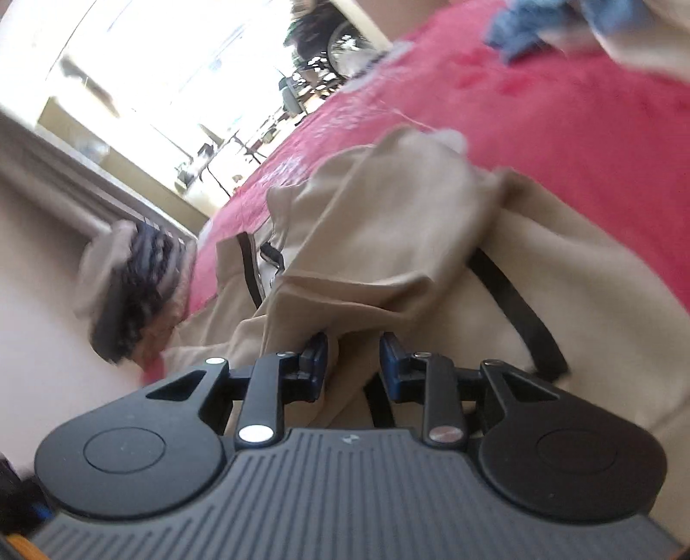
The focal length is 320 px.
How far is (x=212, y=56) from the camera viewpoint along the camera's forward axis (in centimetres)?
240.2

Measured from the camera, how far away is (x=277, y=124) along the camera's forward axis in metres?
2.85

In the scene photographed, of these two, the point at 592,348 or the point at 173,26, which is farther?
the point at 173,26

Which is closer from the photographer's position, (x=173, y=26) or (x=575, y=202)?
(x=575, y=202)

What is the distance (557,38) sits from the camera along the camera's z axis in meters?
0.23

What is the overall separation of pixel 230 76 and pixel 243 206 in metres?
2.80

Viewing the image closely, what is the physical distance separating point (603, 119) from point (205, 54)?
3350 mm

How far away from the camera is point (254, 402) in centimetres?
6.9

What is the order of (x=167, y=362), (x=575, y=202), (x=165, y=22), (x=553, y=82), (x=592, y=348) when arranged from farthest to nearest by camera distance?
1. (x=165, y=22)
2. (x=167, y=362)
3. (x=553, y=82)
4. (x=575, y=202)
5. (x=592, y=348)

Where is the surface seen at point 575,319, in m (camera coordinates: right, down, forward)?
(0.110, 0.025, 0.129)

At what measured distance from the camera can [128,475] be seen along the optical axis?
0.128ft

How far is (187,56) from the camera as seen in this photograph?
2319mm

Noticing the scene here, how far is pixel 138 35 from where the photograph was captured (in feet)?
6.48

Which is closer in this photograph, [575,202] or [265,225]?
[575,202]

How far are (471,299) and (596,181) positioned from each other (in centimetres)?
11.9

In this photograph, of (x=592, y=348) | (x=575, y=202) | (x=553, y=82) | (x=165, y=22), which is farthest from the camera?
(x=165, y=22)

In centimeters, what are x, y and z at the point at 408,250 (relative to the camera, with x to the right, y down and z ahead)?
(3.9, -1.3, 21.8)

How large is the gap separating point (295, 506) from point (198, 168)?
2.37 metres

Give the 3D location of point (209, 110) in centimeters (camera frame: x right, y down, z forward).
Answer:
(-140.2, -159.0, 271.0)

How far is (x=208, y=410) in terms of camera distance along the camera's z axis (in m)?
0.07

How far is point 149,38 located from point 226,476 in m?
3.60

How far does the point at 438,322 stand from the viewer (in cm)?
18.9

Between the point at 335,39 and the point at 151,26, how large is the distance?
6.968 ft
